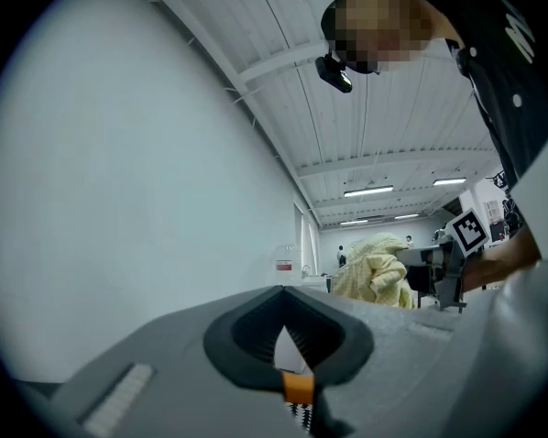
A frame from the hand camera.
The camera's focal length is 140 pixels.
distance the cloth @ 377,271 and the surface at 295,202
~3.00 m

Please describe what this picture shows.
A wide-angle view from a gripper-mounted camera shows a person with a pixelated face holding a device with a square black-and-white marker near a pale yellow cloth, in a white-walled room with ceiling lights.

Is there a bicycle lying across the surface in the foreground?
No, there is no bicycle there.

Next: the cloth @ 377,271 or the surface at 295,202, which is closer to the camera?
The cloth @ 377,271

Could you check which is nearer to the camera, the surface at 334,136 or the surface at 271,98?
The surface at 271,98

